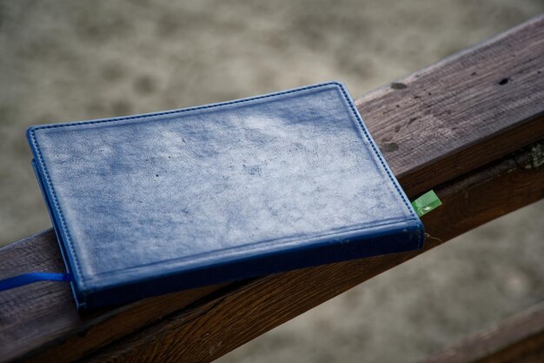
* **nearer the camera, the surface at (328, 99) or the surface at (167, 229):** The surface at (167, 229).
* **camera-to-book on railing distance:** 718 mm.
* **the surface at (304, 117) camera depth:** 781 mm.
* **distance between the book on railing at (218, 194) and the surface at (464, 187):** 177 mm.
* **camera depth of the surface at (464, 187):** 798 mm.
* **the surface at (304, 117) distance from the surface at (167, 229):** 138 mm.
